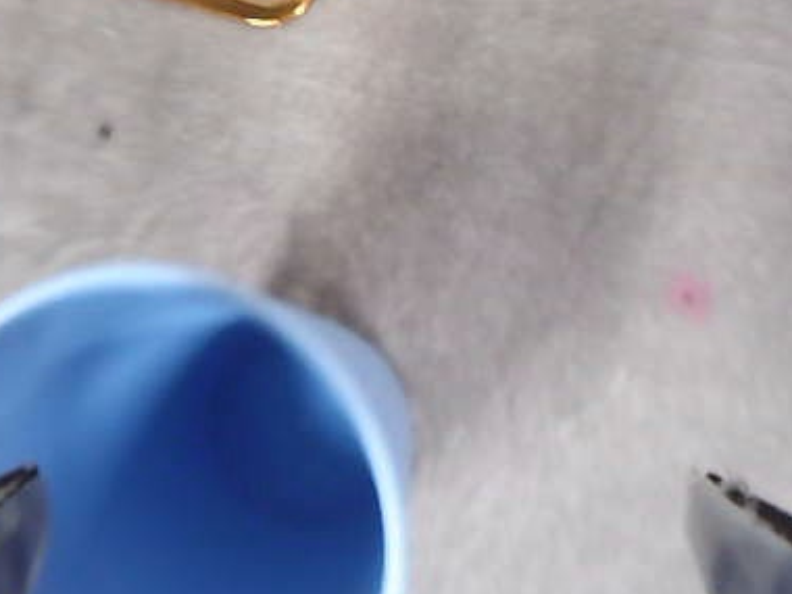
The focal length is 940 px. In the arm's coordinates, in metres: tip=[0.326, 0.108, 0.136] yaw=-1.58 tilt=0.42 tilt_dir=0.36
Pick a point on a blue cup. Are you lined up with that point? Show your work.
Blue cup: pixel (215, 434)
Spot straight below the gripper: (461, 434)
Error right in the picture: about -0.066 m
Error up in the picture: about -0.002 m
Picture right, in the arm's axes = (cos(yaw), sin(yaw)) = (cos(-1.58), sin(-1.58)) = (-0.009, -1.000)
Picture up, in the arm's axes = (-sin(yaw), cos(yaw)) = (1.000, -0.009)
Move = error right * picture right + error up * picture up = -0.066 * (-0.009, -1.000) + (-0.002) * (1.000, -0.009) = (-0.001, 0.066) m
Goal = tip + move = (0.326, 0.108) + (-0.001, 0.066) = (0.325, 0.174) m
Length of the move = sqrt((-0.001)^2 + 0.066^2) = 0.066 m
Lined up (within 0.02 m)? 0.066 >= 0.02, so no
